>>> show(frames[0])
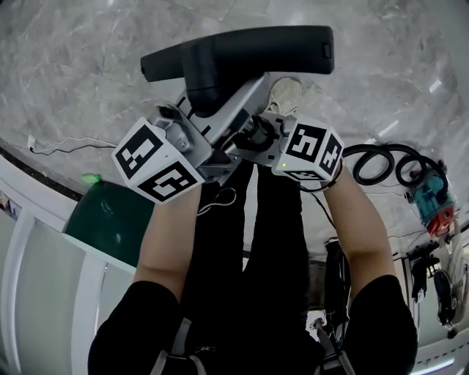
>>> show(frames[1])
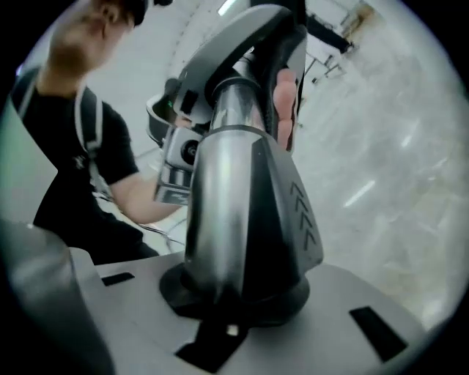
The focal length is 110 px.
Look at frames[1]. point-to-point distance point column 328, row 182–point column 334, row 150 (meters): 0.26
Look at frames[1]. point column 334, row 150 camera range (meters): 0.61
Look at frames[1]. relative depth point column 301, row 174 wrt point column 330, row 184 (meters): 0.41
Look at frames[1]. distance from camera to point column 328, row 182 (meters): 0.56
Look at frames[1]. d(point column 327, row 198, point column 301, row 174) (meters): 0.48
